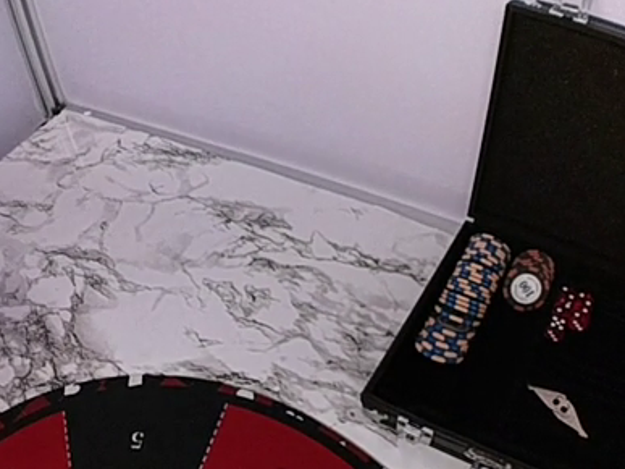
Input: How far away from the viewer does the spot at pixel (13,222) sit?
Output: 58.9cm.
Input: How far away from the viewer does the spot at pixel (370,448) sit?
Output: 38.3cm.
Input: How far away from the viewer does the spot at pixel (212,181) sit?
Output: 60.9cm.
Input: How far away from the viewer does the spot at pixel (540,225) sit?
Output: 46.0cm.
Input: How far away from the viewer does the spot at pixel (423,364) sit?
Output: 40.6cm.
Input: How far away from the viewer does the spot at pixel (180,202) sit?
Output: 58.9cm.
